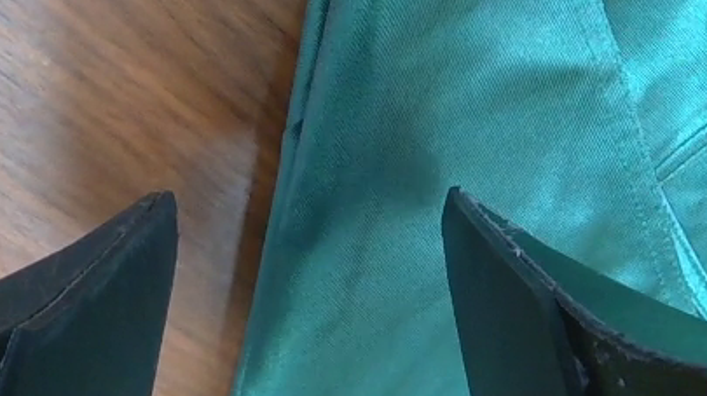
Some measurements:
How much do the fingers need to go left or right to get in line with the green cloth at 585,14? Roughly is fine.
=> It comes to 6 cm right.
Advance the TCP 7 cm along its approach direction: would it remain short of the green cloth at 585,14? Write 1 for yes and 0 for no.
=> 0
